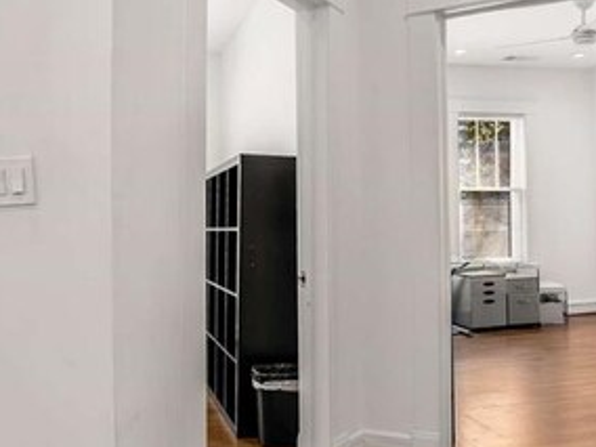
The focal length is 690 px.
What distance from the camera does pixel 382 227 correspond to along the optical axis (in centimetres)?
322

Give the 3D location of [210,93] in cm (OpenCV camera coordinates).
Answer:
(-85, -126, 673)

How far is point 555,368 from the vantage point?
17.0ft

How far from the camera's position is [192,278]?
2.20 metres

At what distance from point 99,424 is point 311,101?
1.74 m

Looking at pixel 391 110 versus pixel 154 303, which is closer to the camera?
pixel 154 303

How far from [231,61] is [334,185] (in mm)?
3284

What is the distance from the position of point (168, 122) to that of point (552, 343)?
5.20 meters

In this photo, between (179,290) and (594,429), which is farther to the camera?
(594,429)

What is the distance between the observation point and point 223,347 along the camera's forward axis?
4118 millimetres

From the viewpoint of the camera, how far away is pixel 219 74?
6.57m

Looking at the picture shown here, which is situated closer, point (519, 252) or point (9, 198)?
point (9, 198)

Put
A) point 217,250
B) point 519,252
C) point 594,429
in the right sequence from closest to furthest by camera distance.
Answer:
point 594,429 → point 217,250 → point 519,252

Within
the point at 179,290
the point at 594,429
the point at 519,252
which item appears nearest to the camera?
the point at 179,290

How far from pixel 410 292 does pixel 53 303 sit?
1.77 m

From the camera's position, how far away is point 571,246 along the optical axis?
807 cm

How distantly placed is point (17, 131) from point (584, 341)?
579 centimetres

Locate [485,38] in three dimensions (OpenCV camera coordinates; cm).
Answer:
(180, -177, 667)

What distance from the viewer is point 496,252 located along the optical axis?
7.99 metres

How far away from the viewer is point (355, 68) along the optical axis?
3.27m

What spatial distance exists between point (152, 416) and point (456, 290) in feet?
18.7

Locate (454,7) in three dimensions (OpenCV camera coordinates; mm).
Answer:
(699, -964, 3111)

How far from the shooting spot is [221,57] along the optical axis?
653 centimetres
